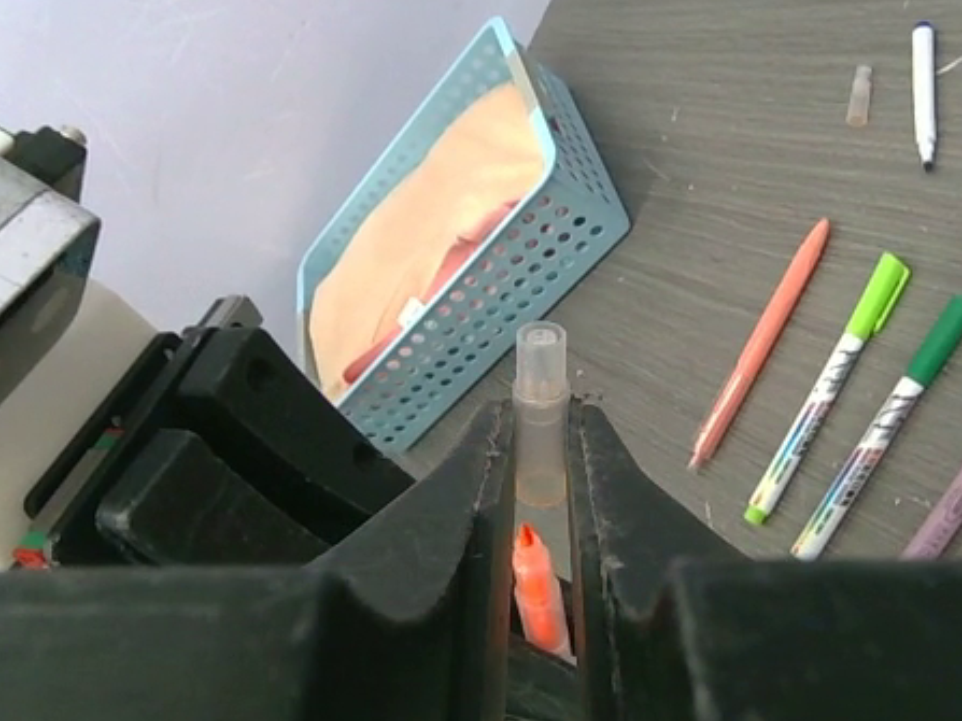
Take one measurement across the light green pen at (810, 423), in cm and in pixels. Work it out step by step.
Physical span ≈ 13.8 cm
Edge pixels: (757, 523), (899, 260)
Span in pixels = √((899 − 757)² + (523 − 260)²) = 299 px
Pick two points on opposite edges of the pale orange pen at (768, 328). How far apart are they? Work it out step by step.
Physical span ≈ 14.4 cm
Edge pixels: (692, 468), (827, 221)
Span in pixels = √((827 − 692)² + (468 − 221)²) = 281 px
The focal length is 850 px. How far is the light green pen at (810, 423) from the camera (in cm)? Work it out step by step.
Depth = focal length × physical span ÷ span in pixels = 850 × 13.8 ÷ 299 = 39.2 cm
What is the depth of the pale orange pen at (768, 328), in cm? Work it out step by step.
Depth = focal length × physical span ÷ span in pixels = 850 × 14.4 ÷ 281 = 43.6 cm
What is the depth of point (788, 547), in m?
0.385
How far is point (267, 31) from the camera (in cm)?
70.9
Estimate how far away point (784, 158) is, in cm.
47.6
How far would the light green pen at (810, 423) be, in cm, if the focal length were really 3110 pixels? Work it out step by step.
Depth = focal length × physical span ÷ span in pixels = 3110 × 13.8 ÷ 299 = 143.5 cm
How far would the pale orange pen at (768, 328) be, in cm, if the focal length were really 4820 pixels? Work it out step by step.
Depth = focal length × physical span ÷ span in pixels = 4820 × 14.4 ÷ 281 = 247.0 cm
